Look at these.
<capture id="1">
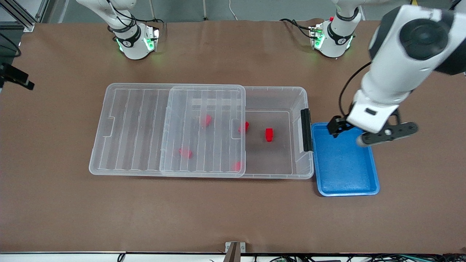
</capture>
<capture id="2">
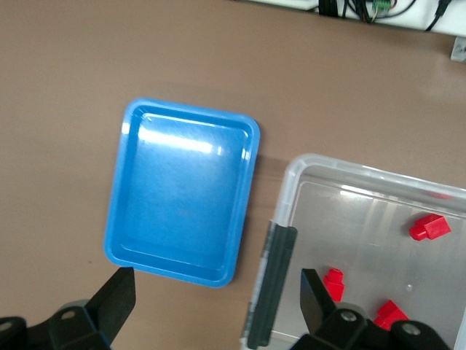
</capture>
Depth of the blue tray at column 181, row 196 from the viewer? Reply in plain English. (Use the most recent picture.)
I'd say 56.9 cm.
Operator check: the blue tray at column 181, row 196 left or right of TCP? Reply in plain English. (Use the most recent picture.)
I'd say left.
